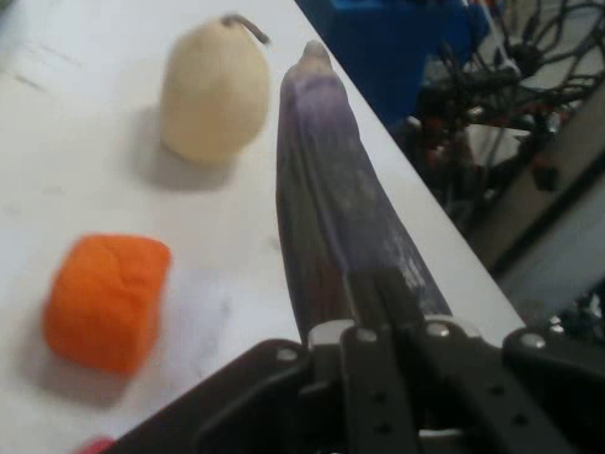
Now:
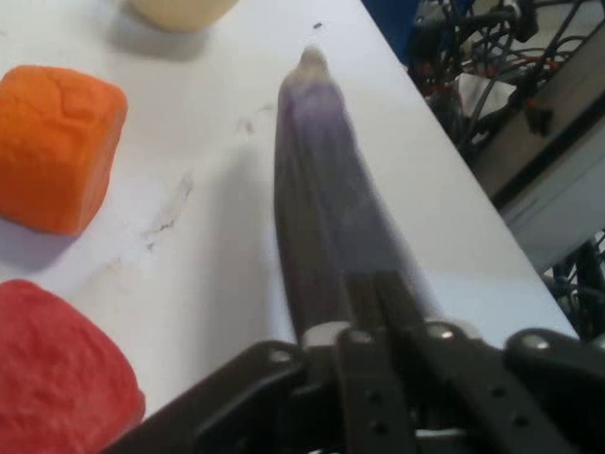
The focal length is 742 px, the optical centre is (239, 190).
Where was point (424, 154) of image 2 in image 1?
[434, 248]
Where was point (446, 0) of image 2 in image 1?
[450, 62]
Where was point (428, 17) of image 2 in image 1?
[434, 78]
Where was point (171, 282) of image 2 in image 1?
hidden
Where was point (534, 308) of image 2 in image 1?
hidden
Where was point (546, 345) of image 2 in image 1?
on the gripper
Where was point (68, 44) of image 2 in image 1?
[114, 190]
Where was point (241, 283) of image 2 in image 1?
hidden
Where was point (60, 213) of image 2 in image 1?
[125, 363]
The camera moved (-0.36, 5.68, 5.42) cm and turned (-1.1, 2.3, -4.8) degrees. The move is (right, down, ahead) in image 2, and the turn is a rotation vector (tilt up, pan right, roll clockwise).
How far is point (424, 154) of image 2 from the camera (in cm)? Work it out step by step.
In image 1: (434, 248)
Lens distortion: small
With the camera's turn undone = (434, 248) rotated by (1.1, -2.3, 4.8) degrees = (397, 248)
Disparity in y = 248 - 154 = 94 px
Pixels from centre = 248 - 190 = 58 px
Depth = (focal length × move down - pixels from centre × move ahead) / disparity = (742 × 5.68 - 58 × 5.42) / 94 = (4214.56 - 314.36) / 94 = 3900.2 / 94 = 41.5 cm
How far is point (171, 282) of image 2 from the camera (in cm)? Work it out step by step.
In image 1: hidden, so can't triangulate
Estimated depth ≈ 31.3 cm
